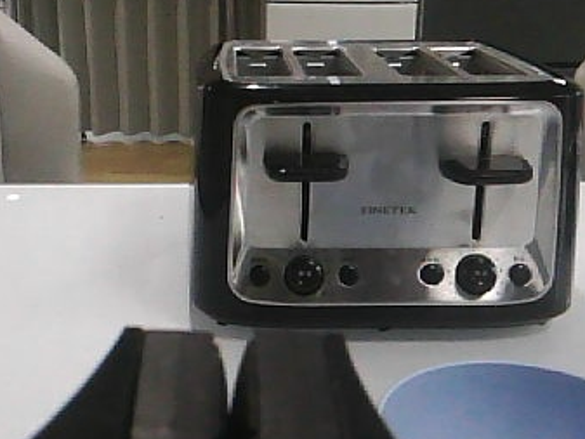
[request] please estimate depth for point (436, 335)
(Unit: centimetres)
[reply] 59.2
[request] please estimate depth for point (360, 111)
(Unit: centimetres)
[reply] 53.7
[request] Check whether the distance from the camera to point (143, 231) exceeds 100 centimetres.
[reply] nope
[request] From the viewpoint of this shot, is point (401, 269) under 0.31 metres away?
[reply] nope
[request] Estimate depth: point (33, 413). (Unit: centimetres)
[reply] 48.3
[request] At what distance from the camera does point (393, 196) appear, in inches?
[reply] 22.0
